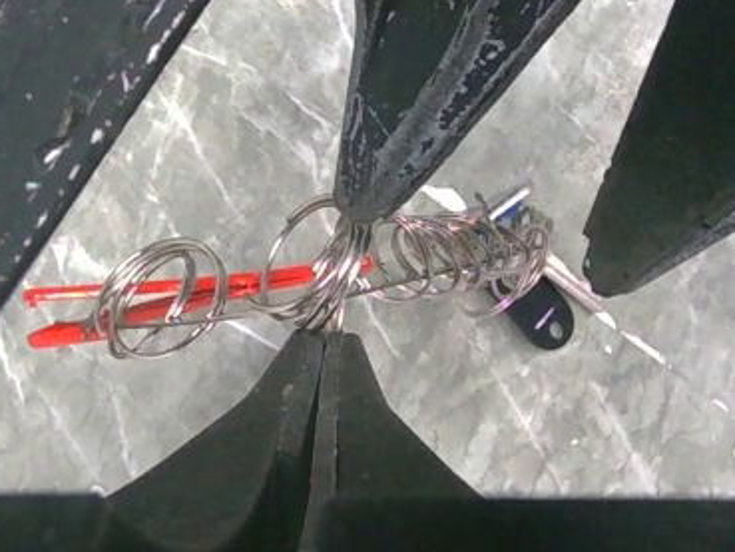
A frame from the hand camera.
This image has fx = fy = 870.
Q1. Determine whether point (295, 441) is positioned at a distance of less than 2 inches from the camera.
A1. No

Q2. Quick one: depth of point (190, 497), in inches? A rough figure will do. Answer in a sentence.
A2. Point (190, 497) lies at roughly 3 inches from the camera.

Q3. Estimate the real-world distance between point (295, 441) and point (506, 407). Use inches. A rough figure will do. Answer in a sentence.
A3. A string stretched from point (295, 441) to point (506, 407) would measure 9 inches.

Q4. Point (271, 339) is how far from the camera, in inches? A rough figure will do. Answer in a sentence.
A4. The depth of point (271, 339) is 13 inches.

